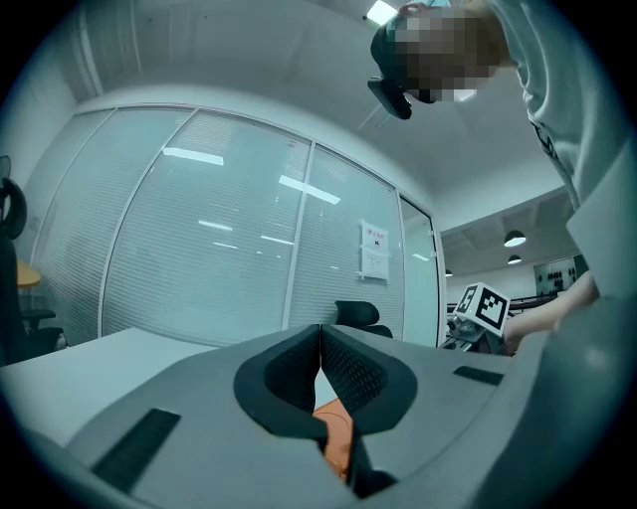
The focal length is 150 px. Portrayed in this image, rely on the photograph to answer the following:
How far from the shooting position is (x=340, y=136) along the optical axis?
1.509 m

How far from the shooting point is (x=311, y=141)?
1.266 m

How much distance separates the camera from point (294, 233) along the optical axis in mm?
993

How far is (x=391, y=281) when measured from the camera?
133.1 centimetres

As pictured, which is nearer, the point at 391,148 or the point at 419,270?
the point at 419,270

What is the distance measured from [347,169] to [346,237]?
0.761 meters

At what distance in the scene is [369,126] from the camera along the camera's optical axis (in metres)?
1.775

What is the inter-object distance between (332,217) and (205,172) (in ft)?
3.239

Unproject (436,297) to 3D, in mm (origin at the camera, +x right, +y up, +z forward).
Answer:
(1693, -647, 1806)

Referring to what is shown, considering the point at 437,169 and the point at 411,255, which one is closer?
the point at 411,255

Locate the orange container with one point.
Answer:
(339, 436)

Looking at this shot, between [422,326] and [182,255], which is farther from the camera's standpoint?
[422,326]

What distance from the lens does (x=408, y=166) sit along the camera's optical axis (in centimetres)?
218.1

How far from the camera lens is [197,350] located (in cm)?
51.4

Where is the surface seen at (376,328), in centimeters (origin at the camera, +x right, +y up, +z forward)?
(40.2, -53.0, 95.1)

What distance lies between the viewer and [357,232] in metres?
1.260

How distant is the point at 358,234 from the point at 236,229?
0.942m

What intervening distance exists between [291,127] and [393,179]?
4.676 ft
